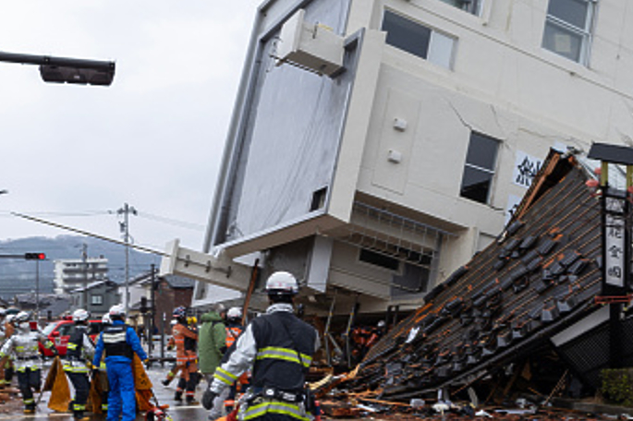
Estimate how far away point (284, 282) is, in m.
6.742
